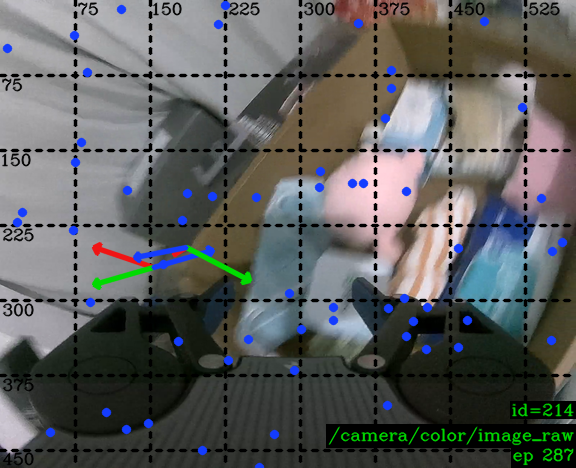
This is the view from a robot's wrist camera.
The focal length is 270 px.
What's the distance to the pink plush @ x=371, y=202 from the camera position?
Approximately 8.9 inches
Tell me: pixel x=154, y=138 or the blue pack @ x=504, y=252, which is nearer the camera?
The blue pack @ x=504, y=252
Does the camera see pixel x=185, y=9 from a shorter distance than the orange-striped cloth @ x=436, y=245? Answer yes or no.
No
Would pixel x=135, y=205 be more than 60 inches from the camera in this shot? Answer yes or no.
No
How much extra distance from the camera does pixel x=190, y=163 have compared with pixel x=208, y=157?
Approximately 12.4 inches
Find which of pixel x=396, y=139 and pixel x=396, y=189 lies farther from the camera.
Pixel x=396, y=139
